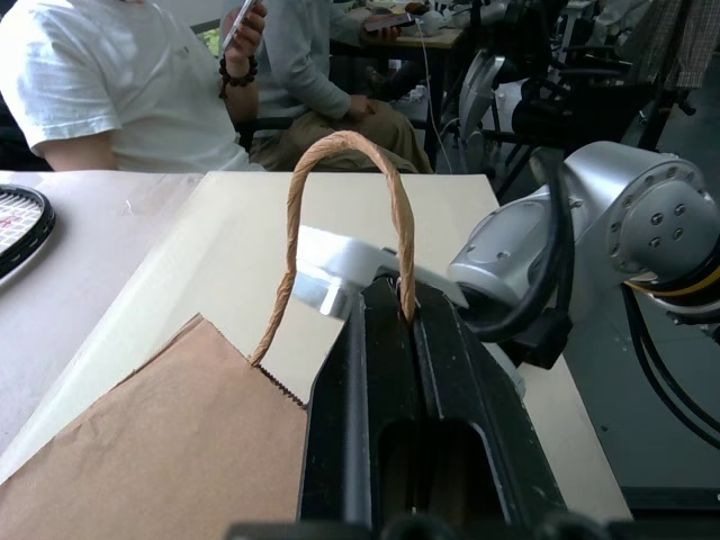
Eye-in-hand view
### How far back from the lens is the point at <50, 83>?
0.676 m.

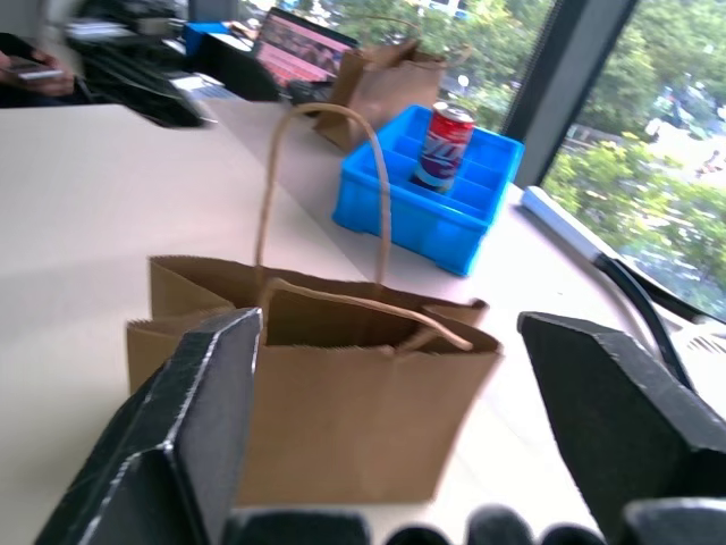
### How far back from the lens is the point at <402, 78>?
0.667 m.

